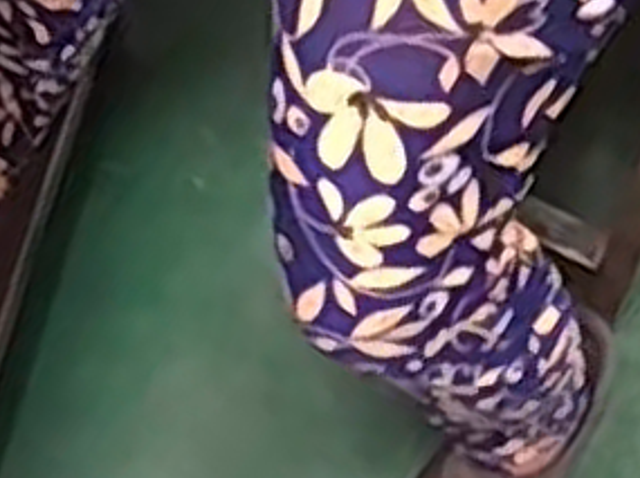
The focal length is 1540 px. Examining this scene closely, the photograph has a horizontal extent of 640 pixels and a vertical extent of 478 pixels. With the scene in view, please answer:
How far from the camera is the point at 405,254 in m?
0.743

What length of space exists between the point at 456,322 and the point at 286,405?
476 millimetres

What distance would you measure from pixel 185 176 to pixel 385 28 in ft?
2.240

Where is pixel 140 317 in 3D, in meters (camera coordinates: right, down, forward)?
(-0.152, 0.067, 1.299)

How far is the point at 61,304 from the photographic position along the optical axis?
130.9cm

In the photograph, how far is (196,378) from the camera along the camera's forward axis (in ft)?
4.163

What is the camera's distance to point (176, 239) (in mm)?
1321

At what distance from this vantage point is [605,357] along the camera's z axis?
3.853 ft

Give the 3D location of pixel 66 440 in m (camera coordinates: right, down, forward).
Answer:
(-0.209, 0.166, 1.254)

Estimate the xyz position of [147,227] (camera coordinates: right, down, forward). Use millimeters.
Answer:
(-149, -9, 1330)

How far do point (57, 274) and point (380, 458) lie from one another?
1.064 feet

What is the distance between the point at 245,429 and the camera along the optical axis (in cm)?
125.1

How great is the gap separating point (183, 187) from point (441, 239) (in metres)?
0.620

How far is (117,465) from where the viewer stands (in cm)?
124.4

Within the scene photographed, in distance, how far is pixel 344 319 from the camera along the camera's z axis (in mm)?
776

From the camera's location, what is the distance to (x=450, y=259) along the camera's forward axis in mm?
759
